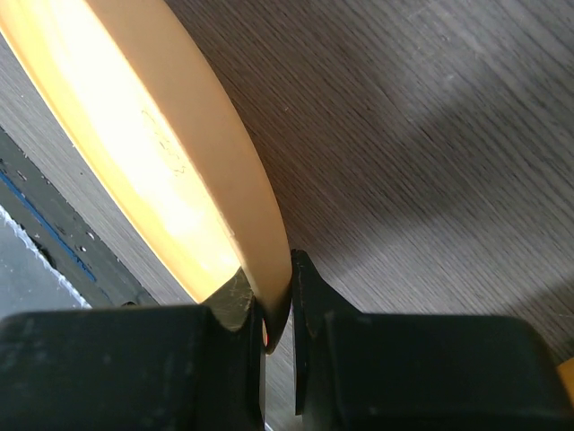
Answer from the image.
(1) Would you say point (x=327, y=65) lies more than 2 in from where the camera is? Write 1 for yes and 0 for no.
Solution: 1
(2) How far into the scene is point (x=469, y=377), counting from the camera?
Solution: 1.2 in
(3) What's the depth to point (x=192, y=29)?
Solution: 6.6 in
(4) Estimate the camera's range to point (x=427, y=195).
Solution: 5.8 in
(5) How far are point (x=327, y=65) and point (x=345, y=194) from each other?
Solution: 2.3 in
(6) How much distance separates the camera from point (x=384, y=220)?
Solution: 6.4 in
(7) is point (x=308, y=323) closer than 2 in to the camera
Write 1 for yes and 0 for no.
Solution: 0
